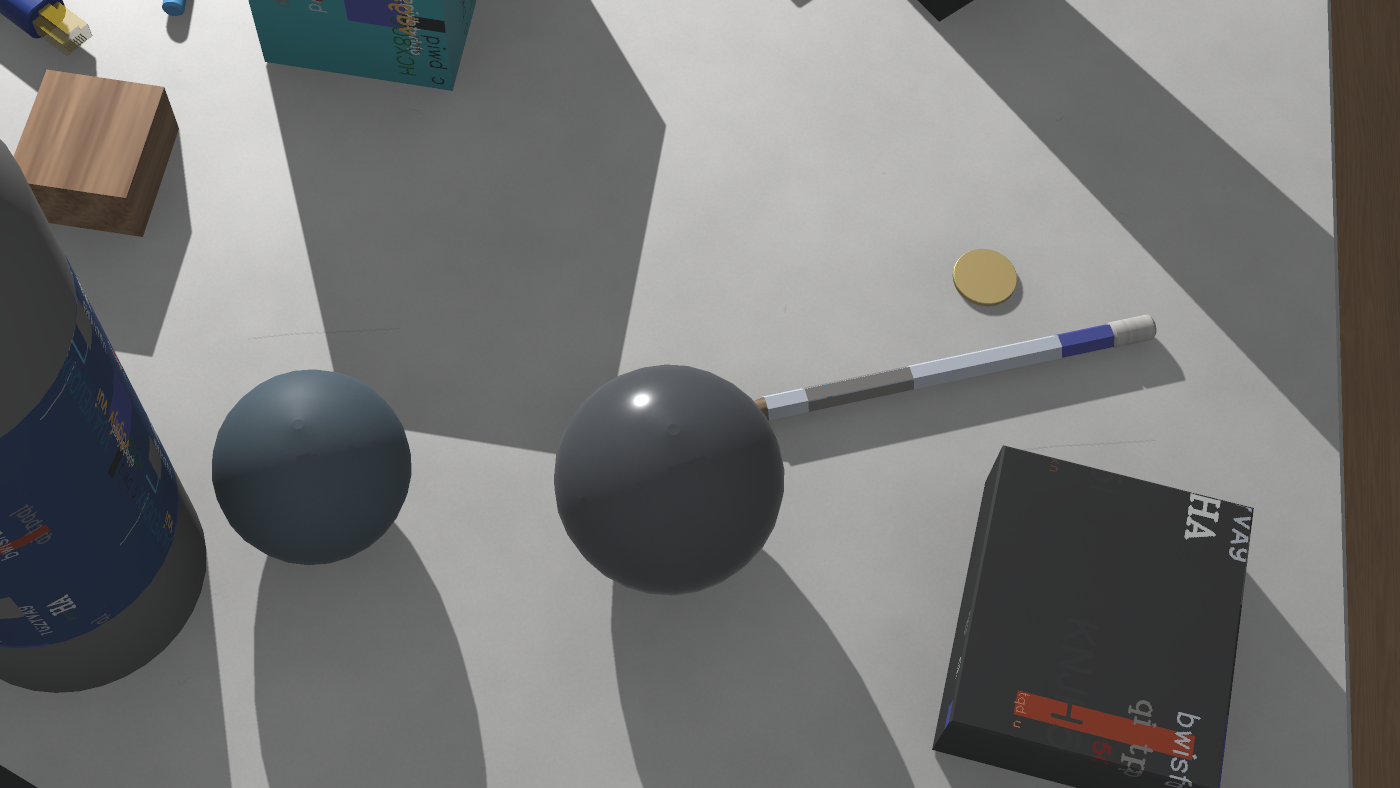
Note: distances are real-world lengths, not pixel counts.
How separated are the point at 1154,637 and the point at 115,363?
29.2 centimetres

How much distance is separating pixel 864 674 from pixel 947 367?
0.10 m

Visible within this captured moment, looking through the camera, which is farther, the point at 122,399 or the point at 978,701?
the point at 978,701

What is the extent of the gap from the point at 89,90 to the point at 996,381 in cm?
30.9

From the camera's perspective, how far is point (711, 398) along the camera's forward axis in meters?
0.50

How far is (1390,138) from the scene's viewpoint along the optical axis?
1496 millimetres

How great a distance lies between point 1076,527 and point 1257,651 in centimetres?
7.2

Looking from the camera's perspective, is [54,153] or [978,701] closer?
[978,701]

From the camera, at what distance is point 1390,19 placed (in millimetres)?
1554

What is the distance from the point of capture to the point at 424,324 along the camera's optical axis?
57.4cm

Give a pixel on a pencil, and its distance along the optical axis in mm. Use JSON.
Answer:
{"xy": [958, 367], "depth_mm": 568}

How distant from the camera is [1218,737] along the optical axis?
0.50 m

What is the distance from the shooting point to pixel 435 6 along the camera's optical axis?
0.57 meters

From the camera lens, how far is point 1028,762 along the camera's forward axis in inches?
19.95

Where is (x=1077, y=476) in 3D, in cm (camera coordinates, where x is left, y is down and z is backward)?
(-11.2, 2.4, -53.0)

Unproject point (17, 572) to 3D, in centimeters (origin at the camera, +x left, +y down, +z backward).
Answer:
(16.7, 4.4, -43.5)

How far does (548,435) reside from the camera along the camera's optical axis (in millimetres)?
558
